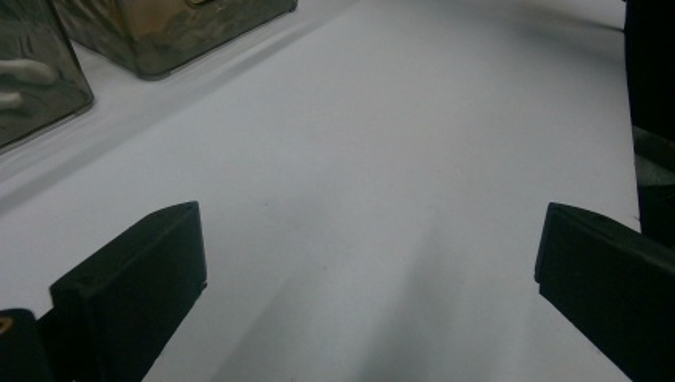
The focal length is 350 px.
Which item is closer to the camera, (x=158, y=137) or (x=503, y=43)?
(x=158, y=137)

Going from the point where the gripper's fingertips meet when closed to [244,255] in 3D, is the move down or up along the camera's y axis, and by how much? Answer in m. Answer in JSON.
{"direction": "down", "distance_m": 0.018}

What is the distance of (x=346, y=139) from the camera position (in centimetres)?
19.0

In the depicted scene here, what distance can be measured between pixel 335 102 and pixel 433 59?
0.105 m

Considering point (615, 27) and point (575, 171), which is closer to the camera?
point (575, 171)

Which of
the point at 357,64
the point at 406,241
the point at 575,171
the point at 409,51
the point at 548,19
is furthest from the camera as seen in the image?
the point at 548,19

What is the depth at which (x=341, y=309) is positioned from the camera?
5.09 inches

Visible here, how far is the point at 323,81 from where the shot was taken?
0.731 feet

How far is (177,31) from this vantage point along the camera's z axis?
191mm

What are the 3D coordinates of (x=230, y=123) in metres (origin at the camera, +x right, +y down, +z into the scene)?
(-0.058, -0.036, 0.185)

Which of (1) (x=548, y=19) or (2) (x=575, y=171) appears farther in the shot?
(1) (x=548, y=19)

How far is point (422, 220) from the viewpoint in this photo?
6.39 inches

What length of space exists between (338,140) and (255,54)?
0.094 meters

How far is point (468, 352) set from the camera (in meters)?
0.126

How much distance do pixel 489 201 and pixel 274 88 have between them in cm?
13.9

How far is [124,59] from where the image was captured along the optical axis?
19.2 cm

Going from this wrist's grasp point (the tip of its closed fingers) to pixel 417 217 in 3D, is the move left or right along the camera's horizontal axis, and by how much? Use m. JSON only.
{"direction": "right", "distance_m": 0.028}

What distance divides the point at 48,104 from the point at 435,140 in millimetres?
195

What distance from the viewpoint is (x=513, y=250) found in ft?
0.522

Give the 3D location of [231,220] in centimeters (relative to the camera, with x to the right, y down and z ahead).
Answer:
(-4.5, 1.2, 14.6)

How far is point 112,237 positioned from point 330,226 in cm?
8.6

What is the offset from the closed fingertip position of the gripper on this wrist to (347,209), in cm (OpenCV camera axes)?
(-0.5, 0.1, 4.6)

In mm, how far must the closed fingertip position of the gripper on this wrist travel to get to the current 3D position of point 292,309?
46

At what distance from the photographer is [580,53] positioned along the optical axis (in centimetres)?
31.6

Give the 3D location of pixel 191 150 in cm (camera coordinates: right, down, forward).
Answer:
(-7.1, -2.0, 16.8)

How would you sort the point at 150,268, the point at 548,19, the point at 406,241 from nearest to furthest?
the point at 150,268 → the point at 406,241 → the point at 548,19

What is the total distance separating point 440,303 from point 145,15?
195 mm
